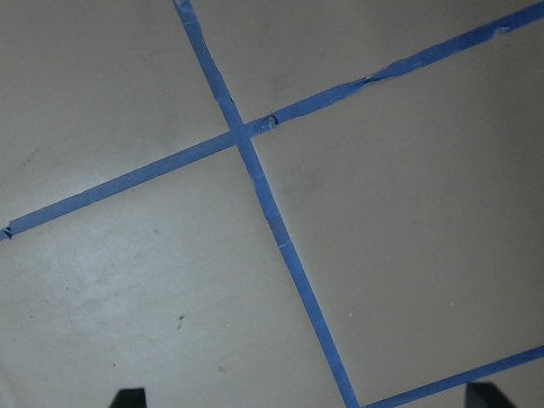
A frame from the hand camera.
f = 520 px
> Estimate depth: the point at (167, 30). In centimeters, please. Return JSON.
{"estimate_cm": 33.0}
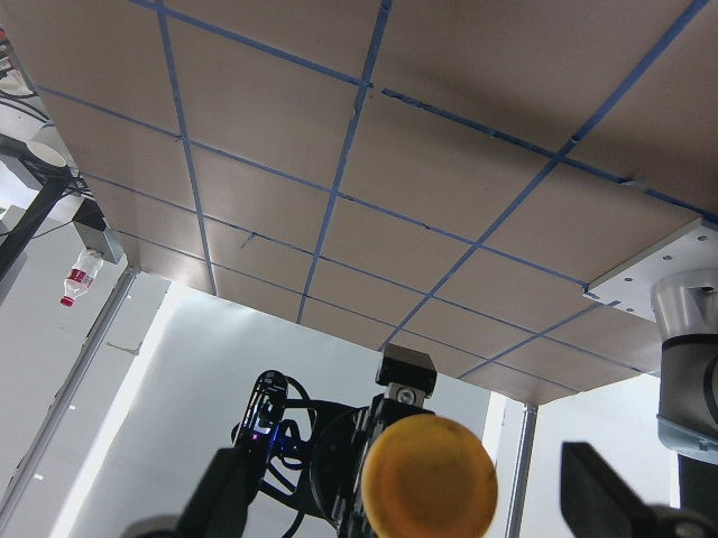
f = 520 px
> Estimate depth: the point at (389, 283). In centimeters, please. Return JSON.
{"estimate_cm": 104.3}
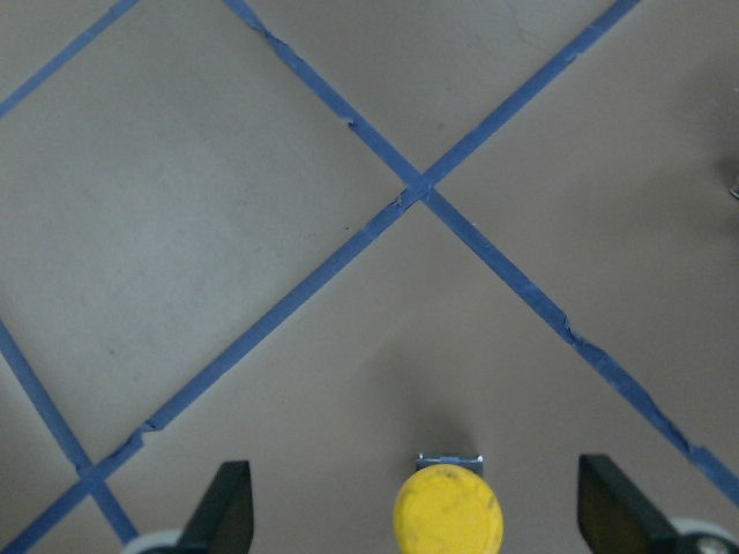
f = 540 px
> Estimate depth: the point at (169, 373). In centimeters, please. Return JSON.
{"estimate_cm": 29.6}
